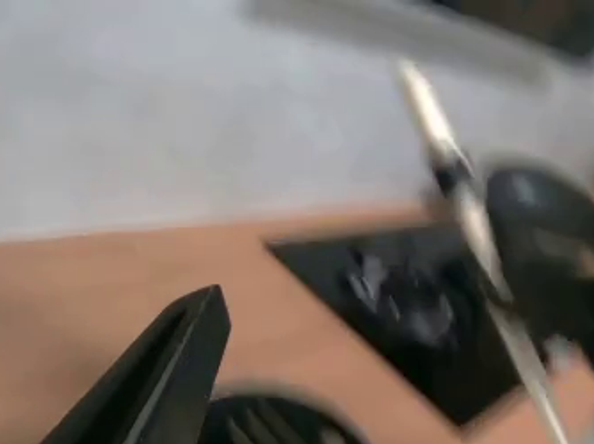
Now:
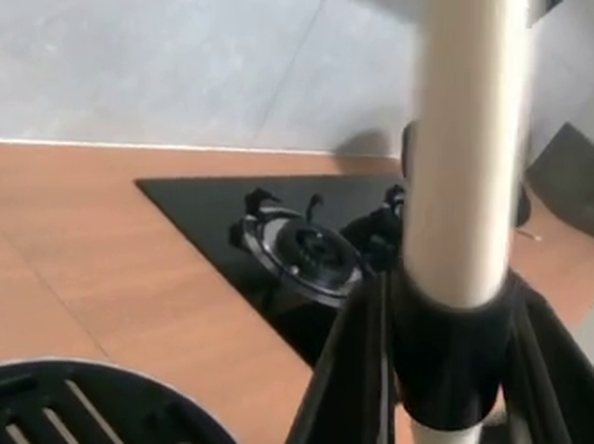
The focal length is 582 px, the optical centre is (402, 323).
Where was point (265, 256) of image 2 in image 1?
[372, 303]
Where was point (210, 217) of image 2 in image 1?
[327, 269]
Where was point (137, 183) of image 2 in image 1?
[269, 247]
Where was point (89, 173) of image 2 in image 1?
[233, 242]
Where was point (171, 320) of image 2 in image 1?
[304, 358]
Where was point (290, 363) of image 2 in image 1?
[399, 389]
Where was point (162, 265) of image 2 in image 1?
[293, 313]
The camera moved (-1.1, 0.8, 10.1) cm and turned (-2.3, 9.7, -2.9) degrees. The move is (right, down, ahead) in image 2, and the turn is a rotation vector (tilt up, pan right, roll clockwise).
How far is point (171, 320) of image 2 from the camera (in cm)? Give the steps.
Same point in image 1: (304, 358)
Lens distortion: small
Without the rotation = (304, 358) rotated by (2.3, -9.7, 2.9) degrees = (198, 328)
Disparity in x = 198 − 171 = 27 px
Pixels from centre = 198 − 402 = -204 px
Depth = (focal length × move right − pixels from centre × move ahead) / disparity = (582 × (-1.1) − (-204) × 10.1) / 27 = (-640.2 − (-2060.4)) / 27 = 1420.2 / 27 = 52.6 cm
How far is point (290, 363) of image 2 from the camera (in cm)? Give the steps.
Same point in image 1: (399, 389)
Lens distortion: small
Without the rotation = (399, 389) rotated by (2.3, -9.7, 2.9) degrees = (297, 363)
Disparity in x = 297 − 290 = 7 px, too small to triangulate
Depth ≈ 56.7 cm
